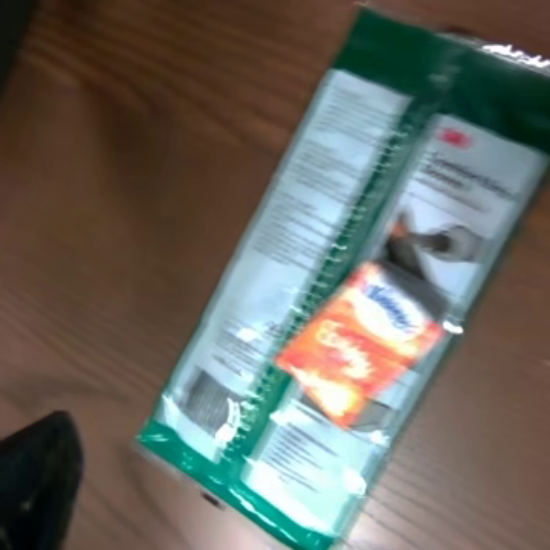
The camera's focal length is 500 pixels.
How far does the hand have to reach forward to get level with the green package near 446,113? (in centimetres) Something like 21.3 centimetres.
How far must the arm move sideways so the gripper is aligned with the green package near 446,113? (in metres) About 0.070 metres to the right, I think.
